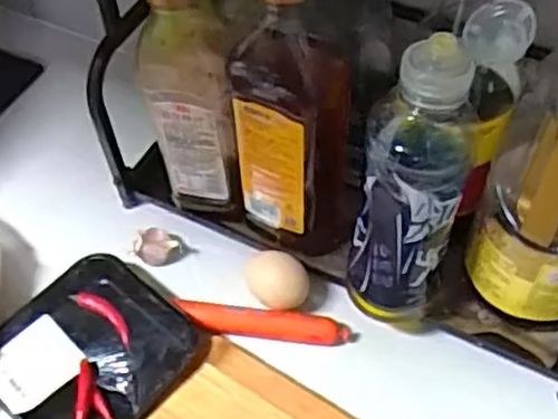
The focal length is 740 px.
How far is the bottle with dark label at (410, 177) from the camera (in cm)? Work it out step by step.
Edges: (435, 34), (394, 322)
Physical size ≈ 19.3 cm
Size in pixels = √((435 − 394)² + (322 − 34)²) = 291 px
Distance = focal length × physical size / size in pixels = 740 × 19.3 / 291 = 49.1 cm
